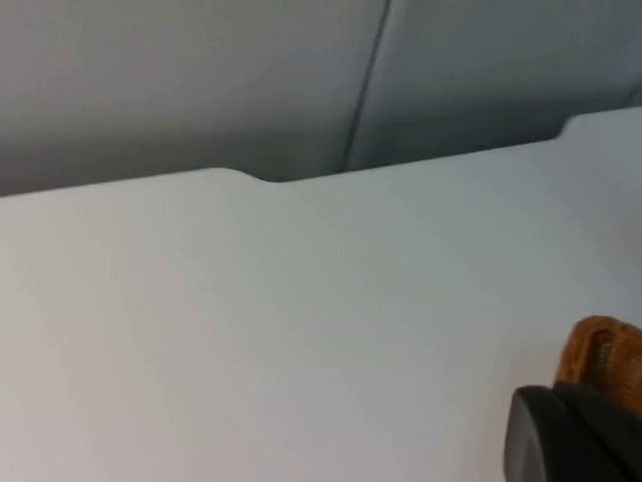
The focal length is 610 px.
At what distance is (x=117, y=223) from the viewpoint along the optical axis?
0.55 m

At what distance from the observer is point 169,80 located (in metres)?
0.53

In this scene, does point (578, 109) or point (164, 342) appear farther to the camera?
point (578, 109)

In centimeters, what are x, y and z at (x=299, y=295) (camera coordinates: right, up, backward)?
(-2.2, -3.8, -53.6)

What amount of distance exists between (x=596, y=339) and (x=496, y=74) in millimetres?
307

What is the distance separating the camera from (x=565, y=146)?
706mm

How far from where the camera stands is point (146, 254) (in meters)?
0.54

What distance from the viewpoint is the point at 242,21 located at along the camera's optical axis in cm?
50.8

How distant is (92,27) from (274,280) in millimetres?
246

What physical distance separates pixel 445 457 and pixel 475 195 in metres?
0.28

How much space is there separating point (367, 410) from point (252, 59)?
1.031 ft

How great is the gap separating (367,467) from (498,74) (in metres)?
0.43

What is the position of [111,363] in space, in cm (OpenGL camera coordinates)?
(-16.4, -8.5, -47.8)

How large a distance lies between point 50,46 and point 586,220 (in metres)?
0.52

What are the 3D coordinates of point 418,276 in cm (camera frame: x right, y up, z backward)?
(8.7, -2.3, -56.8)

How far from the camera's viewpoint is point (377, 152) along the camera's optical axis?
697 millimetres

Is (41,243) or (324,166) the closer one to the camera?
(41,243)

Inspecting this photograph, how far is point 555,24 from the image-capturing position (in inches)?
24.53

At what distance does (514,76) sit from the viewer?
66.9cm

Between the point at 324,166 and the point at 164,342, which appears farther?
the point at 324,166

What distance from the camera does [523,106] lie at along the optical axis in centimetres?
71.9
